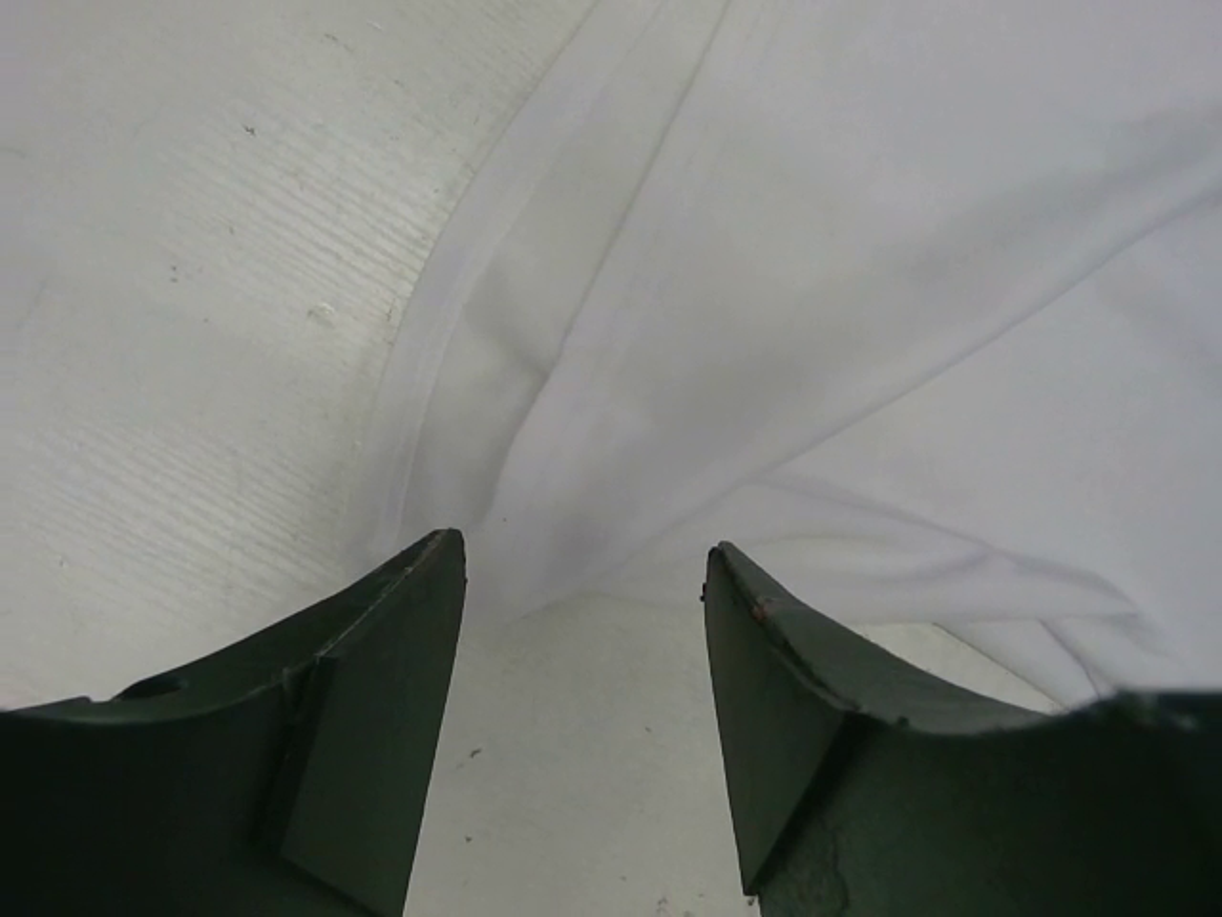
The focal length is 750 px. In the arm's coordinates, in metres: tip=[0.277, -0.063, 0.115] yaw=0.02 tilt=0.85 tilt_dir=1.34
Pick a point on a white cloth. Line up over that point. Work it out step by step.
White cloth: pixel (837, 287)
Going straight down, the gripper lands at: (513, 497)
Error right in the image ≈ 0.114 m
Error up in the image ≈ 0.072 m
Image right, in the arm's axes = (cos(yaw), sin(yaw)) = (cos(0.02), sin(0.02)) = (1.000, 0.020)
Image up, in the arm's axes = (-sin(yaw), cos(yaw)) = (-0.020, 1.000)
Move = error right * image right + error up * image up = 0.114 * (1.000, 0.020) + 0.072 * (-0.020, 1.000) = (0.113, 0.074) m
New position = tip + move = (0.277, -0.063) + (0.113, 0.074) = (0.390, 0.011) m
Distance to move = sqrt(0.113^2 + 0.074^2) = 0.135 m
Already lined up (within 0.02 m)? 0.135 >= 0.02, so no
